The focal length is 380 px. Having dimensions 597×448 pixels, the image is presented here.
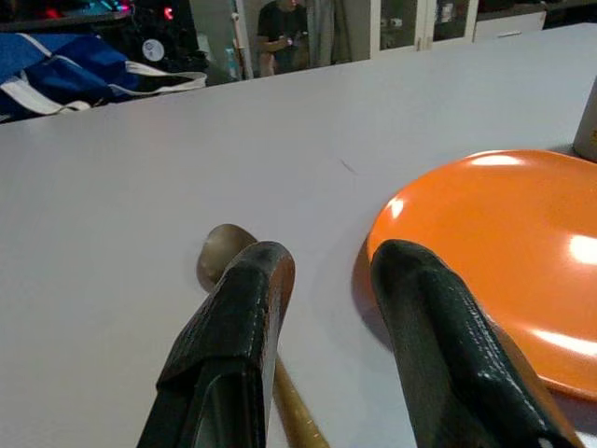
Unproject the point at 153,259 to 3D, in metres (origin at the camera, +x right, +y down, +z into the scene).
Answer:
(-0.099, 0.025, 0.253)

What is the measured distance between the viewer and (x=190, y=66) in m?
0.94

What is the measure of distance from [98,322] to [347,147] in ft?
0.93

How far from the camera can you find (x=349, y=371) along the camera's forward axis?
0.17 m

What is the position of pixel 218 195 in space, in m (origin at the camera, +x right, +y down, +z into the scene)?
(-0.071, -0.023, 0.327)

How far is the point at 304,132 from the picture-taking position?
1.462 ft

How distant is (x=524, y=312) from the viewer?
0.19 metres

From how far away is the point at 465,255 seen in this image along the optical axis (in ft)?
0.76

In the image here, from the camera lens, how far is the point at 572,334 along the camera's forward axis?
6.98 inches

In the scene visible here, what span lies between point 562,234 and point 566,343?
9.4 centimetres

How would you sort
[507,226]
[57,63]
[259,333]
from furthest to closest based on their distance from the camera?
[57,63]
[507,226]
[259,333]

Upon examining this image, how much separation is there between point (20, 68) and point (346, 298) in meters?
0.74

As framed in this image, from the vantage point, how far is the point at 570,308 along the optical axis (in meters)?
0.19

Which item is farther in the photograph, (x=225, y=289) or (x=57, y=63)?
(x=57, y=63)

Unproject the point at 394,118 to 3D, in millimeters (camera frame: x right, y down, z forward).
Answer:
(113, -129, 466)

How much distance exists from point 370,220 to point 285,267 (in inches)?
7.08

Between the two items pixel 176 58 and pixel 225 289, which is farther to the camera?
pixel 176 58

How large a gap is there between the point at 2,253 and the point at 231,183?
0.18 metres

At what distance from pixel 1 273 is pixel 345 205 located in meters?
0.24

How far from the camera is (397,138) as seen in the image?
0.41 metres

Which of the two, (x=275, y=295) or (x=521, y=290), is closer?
(x=275, y=295)

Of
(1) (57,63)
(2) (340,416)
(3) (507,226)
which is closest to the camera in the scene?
(2) (340,416)

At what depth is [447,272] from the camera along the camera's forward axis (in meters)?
0.08
